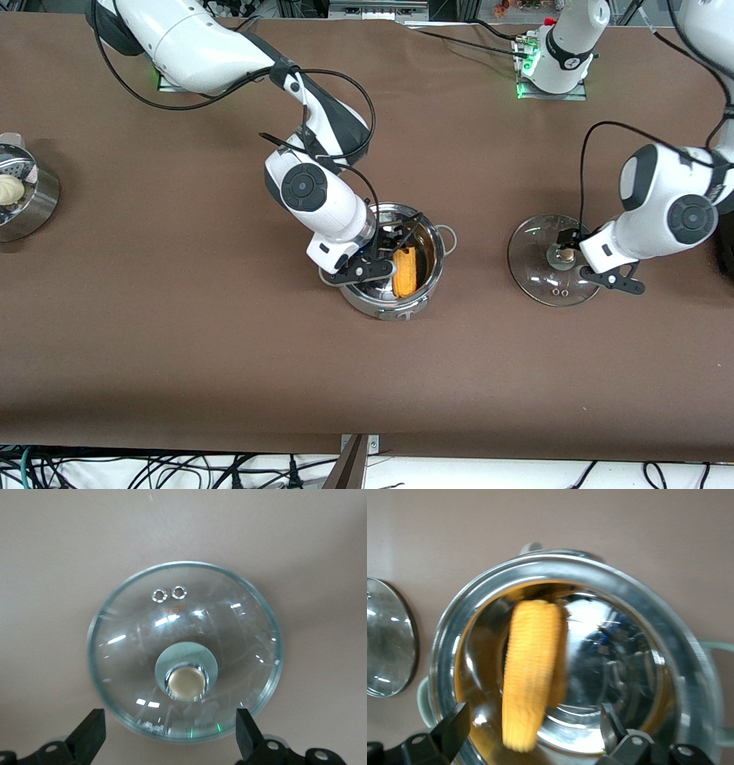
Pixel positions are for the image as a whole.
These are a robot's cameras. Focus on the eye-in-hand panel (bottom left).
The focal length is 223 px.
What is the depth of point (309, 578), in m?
0.254
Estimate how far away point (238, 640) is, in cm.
27.0
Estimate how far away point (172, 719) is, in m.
0.296
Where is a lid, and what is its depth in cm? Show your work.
Location: (183, 621)
Opposite edges: (114, 713), (256, 591)
Apparent size = sqrt((256 - 114)^2 + (713 - 591)^2) = 187 px
True size ≈ 23.5 cm
Depth = focal length * true size / apparent size = 223 * 23.5 / 187 = 28.0 cm
